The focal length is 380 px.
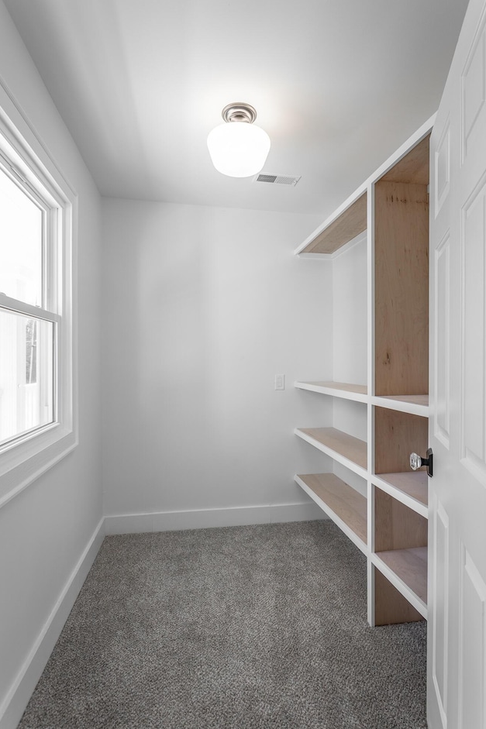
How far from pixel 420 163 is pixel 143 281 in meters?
1.92

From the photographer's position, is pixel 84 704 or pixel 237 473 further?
pixel 237 473

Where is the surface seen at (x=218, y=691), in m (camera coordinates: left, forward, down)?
(0.09, 1.41, 1.21)

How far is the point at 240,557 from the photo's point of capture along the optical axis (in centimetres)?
242

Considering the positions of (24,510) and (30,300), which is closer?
(24,510)

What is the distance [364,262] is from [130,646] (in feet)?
8.36

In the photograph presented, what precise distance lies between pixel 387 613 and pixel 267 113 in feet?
7.91

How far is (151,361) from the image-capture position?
2.82 meters

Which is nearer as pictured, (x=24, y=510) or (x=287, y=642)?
(x=24, y=510)

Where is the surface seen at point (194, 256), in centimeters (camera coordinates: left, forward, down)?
(36, 287, -81)

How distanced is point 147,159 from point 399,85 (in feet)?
4.47

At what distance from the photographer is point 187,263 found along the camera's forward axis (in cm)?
287

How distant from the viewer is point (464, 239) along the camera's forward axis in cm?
95

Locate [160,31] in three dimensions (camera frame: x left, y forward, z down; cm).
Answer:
(29, 137, -119)

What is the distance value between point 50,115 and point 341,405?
8.16ft

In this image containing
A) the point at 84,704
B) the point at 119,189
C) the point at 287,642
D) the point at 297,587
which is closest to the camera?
the point at 84,704

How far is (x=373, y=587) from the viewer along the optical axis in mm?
1755

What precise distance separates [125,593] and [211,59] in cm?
251

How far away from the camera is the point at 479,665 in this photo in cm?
79

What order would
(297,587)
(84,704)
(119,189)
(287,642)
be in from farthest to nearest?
(119,189)
(297,587)
(287,642)
(84,704)

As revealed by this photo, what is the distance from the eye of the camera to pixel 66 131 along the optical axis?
193cm

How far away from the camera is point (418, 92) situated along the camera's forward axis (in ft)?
5.52

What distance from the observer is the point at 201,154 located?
7.11 feet
